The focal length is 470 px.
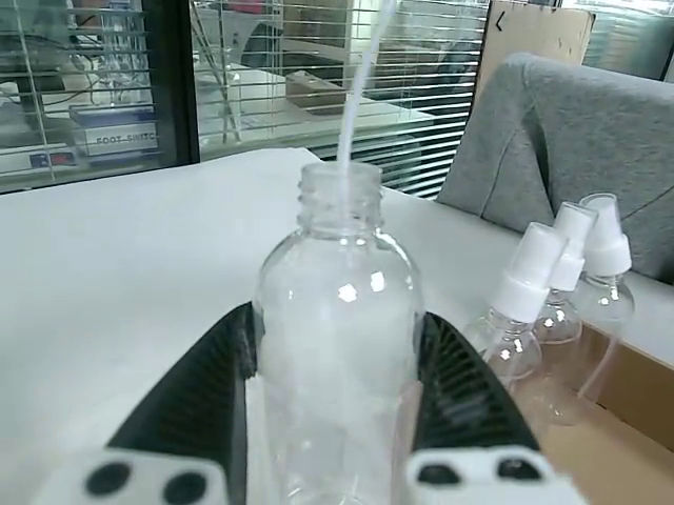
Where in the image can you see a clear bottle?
(337, 347)

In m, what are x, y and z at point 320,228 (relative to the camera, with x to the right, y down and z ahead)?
(-0.007, -0.006, 0.118)

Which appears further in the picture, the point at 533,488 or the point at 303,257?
the point at 303,257

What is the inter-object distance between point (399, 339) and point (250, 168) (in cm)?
59.1

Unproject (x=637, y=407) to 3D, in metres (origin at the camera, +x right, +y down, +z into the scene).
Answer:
(0.185, 0.099, 0.304)

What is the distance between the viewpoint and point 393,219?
574 mm

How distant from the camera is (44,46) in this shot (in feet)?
1.83

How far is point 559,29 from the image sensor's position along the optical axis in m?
1.01

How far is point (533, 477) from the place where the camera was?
74mm

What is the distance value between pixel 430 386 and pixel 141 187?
0.56 metres

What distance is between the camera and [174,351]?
337mm

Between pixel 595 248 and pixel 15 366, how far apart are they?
357 millimetres

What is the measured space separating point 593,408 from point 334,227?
289 mm

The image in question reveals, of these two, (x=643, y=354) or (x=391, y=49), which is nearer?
(x=643, y=354)

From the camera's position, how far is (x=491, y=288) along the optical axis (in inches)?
17.93

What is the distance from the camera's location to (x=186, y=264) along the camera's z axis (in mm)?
437

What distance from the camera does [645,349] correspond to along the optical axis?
0.39 meters

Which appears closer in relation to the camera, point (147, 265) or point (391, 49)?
point (147, 265)
